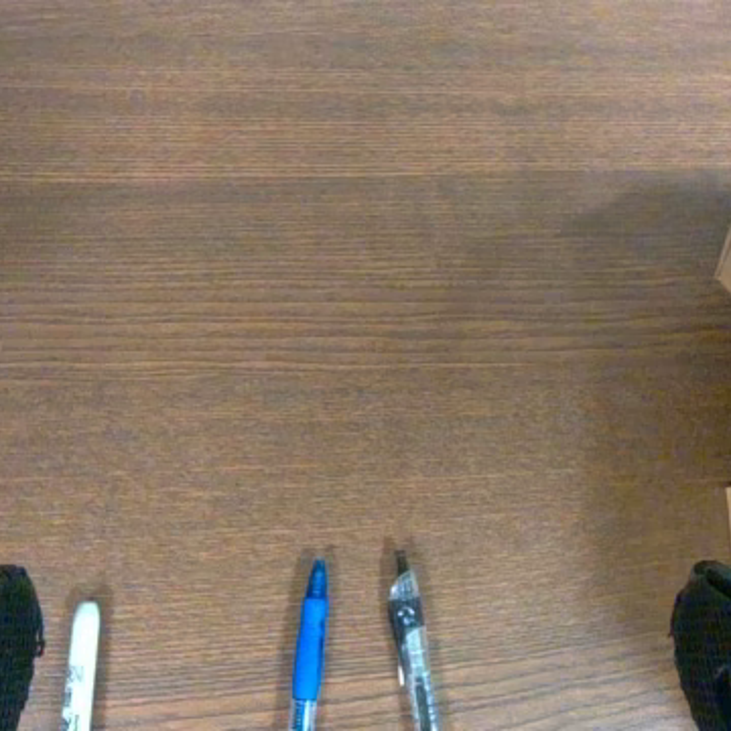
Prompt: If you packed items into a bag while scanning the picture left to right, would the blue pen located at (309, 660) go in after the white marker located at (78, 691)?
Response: Yes.

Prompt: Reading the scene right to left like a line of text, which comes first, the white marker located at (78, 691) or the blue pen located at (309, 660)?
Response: The blue pen.

